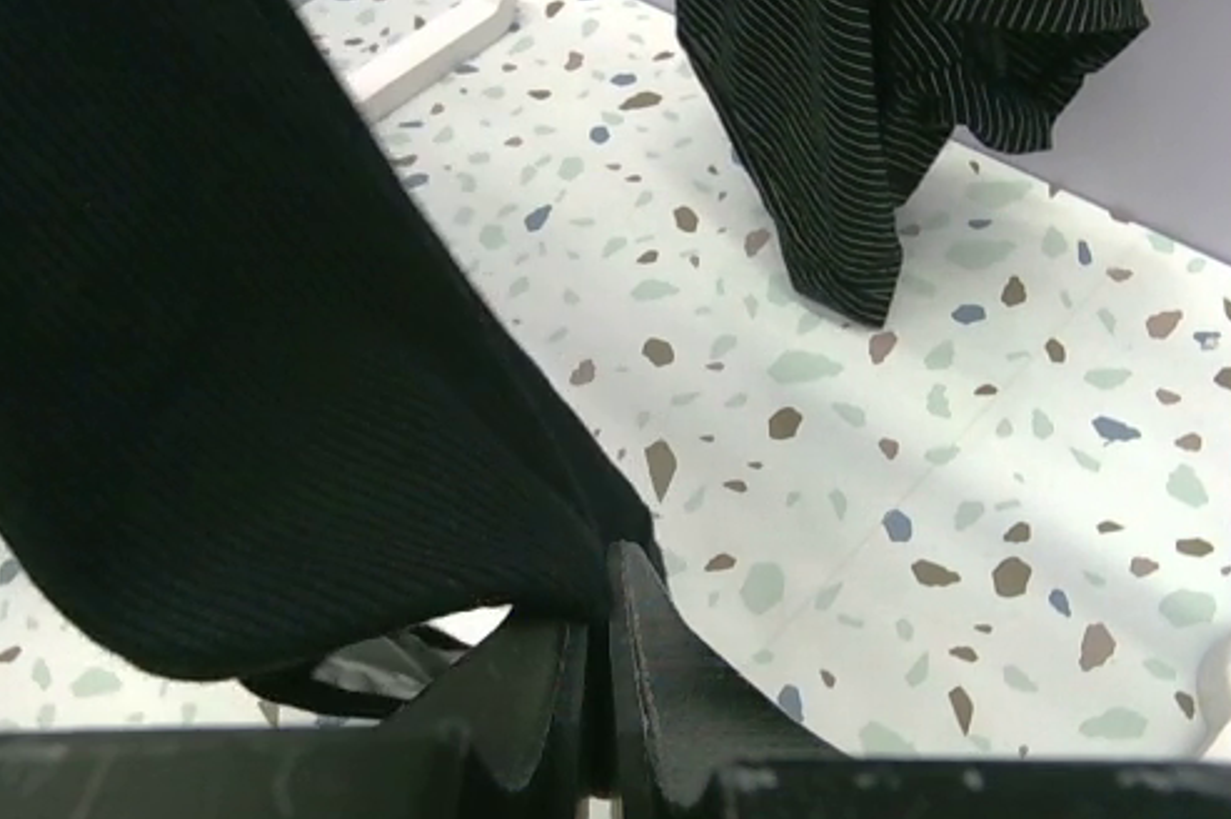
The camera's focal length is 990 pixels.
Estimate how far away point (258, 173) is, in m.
0.11
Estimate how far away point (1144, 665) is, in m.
0.38
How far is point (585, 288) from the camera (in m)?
0.53
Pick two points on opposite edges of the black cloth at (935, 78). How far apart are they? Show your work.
Real span ≈ 16.4 cm
Edges: (700, 78), (1082, 78)
Apparent span = 1082 − 700 = 382 px
